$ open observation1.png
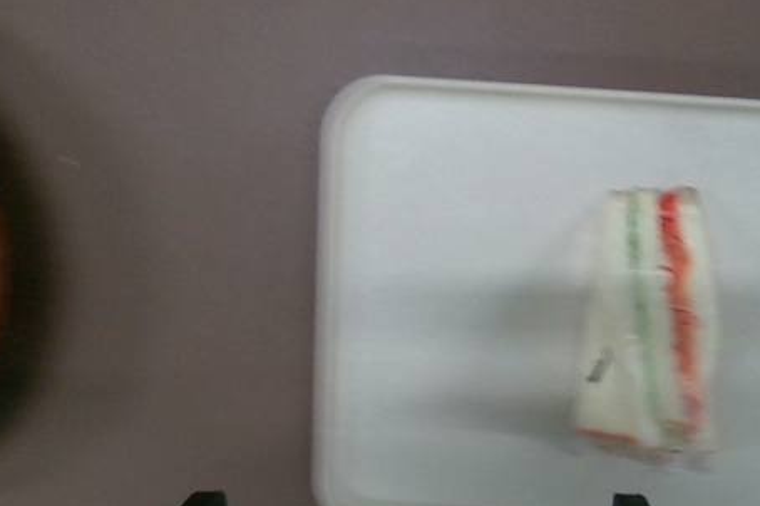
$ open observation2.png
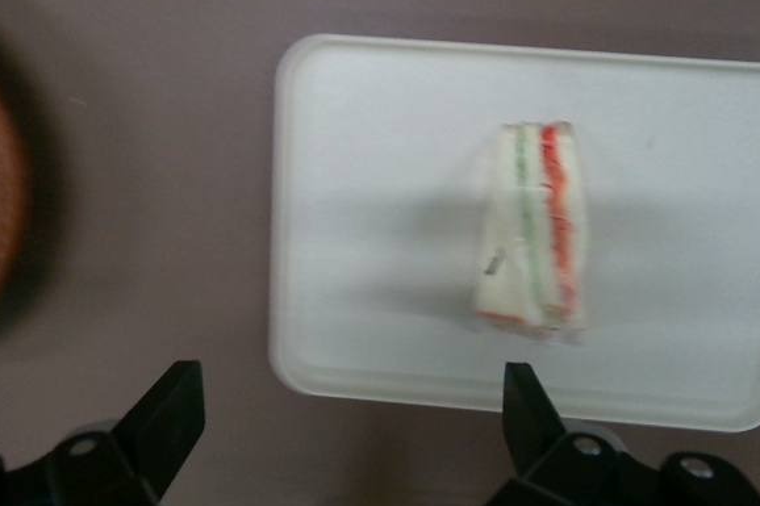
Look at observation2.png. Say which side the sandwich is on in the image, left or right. Right
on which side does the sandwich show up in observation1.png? Right
